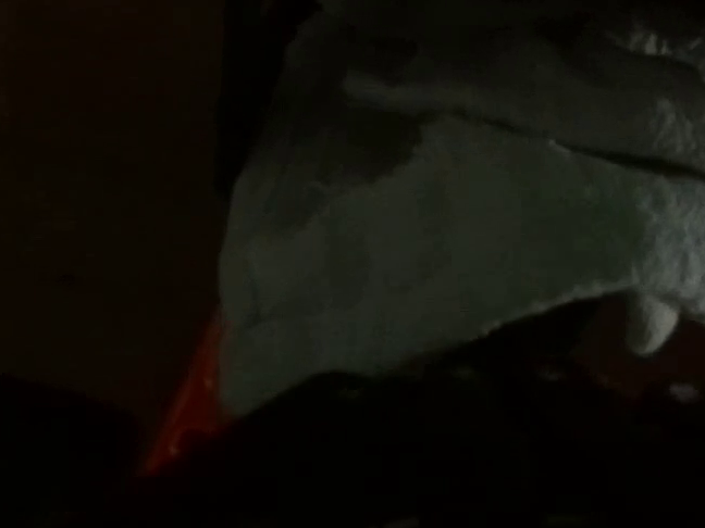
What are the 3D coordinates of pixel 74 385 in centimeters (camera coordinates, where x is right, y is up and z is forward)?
(-13.7, -6.0, 39.0)

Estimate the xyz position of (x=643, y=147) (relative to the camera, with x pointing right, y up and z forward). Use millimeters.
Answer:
(53, 22, 149)

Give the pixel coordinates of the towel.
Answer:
(442,236)

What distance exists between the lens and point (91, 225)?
13.28 inches

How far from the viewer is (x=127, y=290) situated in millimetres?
355

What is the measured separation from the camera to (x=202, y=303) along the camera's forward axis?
1.170 ft

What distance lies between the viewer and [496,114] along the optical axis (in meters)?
0.154

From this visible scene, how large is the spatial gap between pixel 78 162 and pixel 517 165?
225 millimetres

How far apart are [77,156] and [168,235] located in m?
0.049

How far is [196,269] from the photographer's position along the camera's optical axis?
1.137 feet

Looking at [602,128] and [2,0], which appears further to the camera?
[2,0]

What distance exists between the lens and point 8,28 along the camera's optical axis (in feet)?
0.954

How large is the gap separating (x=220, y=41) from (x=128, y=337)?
15.3cm

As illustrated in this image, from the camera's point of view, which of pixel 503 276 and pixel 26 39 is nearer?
pixel 503 276

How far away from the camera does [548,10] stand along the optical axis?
0.566 ft

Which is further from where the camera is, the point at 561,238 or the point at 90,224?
the point at 90,224

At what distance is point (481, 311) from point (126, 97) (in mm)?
209

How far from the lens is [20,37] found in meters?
0.292
